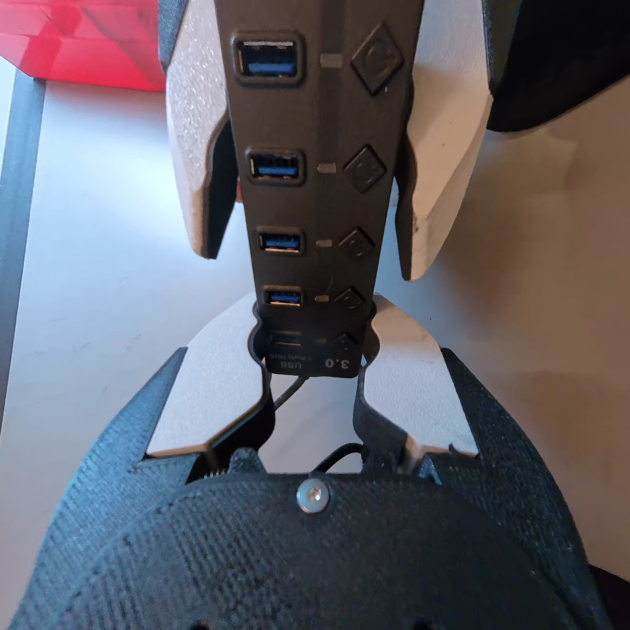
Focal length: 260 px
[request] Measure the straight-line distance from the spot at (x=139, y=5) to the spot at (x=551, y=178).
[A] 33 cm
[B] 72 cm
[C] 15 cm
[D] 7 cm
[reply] A
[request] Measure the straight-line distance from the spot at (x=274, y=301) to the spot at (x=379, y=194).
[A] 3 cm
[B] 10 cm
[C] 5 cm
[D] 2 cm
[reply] C
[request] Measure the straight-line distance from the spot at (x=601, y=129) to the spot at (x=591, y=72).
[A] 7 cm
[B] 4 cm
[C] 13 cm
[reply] B
